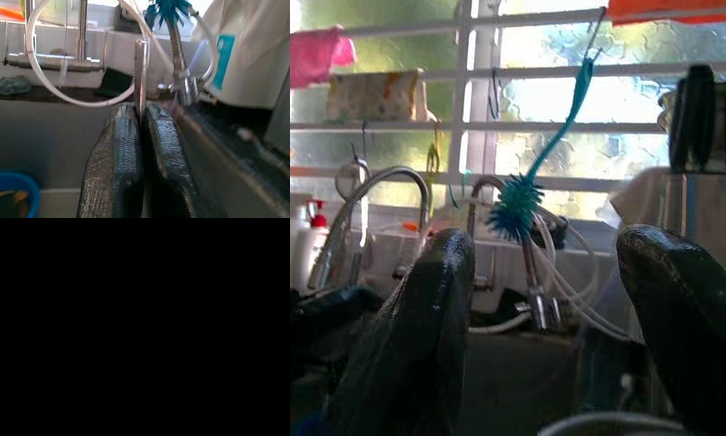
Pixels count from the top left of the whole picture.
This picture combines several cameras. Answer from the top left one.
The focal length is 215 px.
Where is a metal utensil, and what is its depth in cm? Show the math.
Position in the image: (140, 74)
Opposite edges: (139, 127), (141, 40)
Apparent size = sqrt((141 - 139)**2 + (127 - 40)**2) = 87 px
True size ~ 3.5 cm
Depth = focal length * true size / apparent size = 215 * 3.5 / 87 = 8.6 cm
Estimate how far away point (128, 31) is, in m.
0.475
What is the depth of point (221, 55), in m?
0.406
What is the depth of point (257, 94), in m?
0.366
